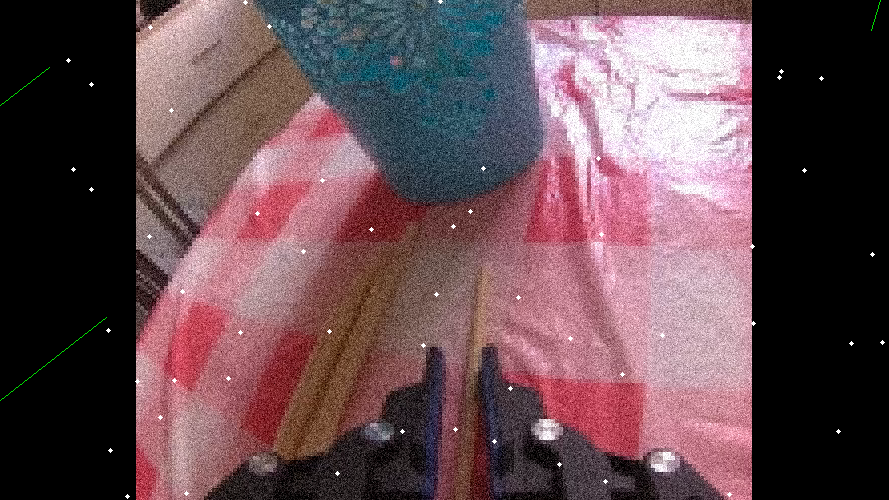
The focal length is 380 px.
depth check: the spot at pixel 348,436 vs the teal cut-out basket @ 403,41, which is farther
the teal cut-out basket @ 403,41
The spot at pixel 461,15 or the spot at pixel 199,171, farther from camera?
the spot at pixel 199,171
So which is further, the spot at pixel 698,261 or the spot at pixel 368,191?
the spot at pixel 368,191
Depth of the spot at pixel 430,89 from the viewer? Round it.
about 14 cm
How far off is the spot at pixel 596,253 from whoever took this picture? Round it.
about 14 cm
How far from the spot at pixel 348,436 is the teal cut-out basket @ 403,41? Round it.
about 13 cm
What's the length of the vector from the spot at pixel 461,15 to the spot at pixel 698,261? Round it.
about 13 cm
